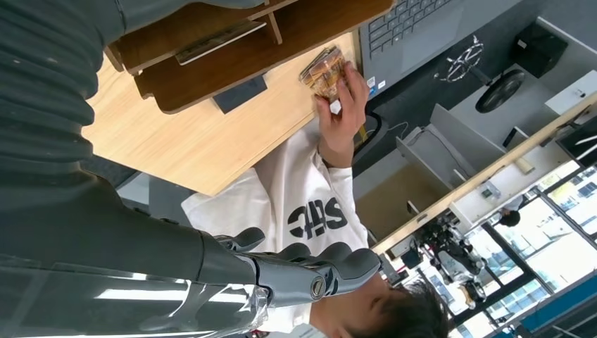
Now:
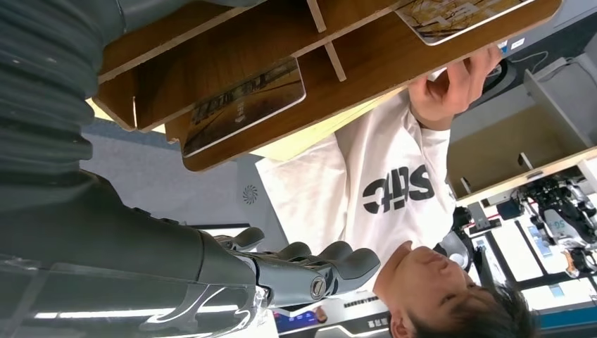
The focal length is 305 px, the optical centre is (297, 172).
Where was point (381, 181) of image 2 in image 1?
[302, 208]
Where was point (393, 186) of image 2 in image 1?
[312, 216]
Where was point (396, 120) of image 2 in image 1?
[306, 159]
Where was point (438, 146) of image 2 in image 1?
[344, 181]
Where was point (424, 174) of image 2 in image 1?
[335, 205]
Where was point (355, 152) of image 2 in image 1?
[276, 186]
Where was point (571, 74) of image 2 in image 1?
[426, 138]
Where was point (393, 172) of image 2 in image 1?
[310, 203]
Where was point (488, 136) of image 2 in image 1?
[381, 193]
